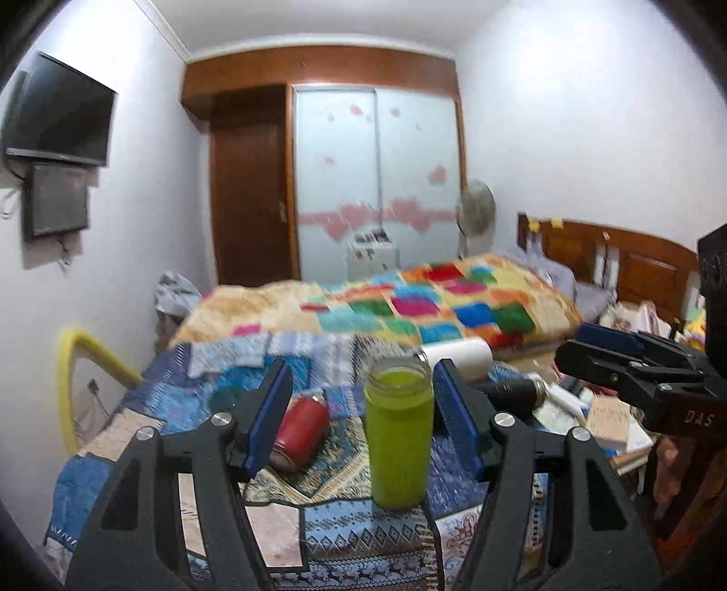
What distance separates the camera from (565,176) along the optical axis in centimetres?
118.3

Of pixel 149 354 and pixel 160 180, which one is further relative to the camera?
pixel 160 180

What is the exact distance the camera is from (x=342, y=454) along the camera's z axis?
1.111ft

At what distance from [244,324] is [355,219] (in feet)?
5.43

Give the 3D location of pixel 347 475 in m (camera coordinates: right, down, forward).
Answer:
(-0.021, 0.233, 0.302)

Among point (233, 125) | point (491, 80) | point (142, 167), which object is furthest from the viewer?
point (233, 125)

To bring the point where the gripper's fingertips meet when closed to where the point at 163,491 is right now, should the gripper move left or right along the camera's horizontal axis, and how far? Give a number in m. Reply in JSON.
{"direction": "left", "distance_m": 0.053}

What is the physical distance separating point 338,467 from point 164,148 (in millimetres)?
2383

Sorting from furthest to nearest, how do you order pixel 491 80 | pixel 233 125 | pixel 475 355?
pixel 233 125 > pixel 491 80 > pixel 475 355

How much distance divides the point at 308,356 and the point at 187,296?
1447mm

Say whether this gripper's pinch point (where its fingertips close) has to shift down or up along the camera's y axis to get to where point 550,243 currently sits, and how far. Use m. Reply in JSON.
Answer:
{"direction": "up", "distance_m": 0.334}

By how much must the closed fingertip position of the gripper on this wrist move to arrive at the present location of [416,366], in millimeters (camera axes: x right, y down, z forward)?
(46, 29, 106)

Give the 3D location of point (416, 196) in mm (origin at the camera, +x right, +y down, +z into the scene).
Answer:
(451, -829, 2282)

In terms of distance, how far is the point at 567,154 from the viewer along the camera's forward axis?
1.12m

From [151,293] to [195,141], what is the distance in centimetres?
169.6

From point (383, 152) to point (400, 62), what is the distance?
955 mm

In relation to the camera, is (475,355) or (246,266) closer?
(475,355)

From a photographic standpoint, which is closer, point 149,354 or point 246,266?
point 149,354

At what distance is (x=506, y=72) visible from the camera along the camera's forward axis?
1.36 metres

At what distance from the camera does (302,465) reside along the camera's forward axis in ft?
0.99

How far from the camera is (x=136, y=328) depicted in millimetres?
1253

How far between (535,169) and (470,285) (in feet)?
3.41

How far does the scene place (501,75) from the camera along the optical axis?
4.641ft

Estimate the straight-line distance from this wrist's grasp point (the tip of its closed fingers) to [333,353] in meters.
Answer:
0.58

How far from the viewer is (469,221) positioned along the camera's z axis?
186.1 cm

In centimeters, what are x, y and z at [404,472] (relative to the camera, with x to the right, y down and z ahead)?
(3.9, 17.1, 22.5)

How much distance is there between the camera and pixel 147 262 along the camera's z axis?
4.762 ft
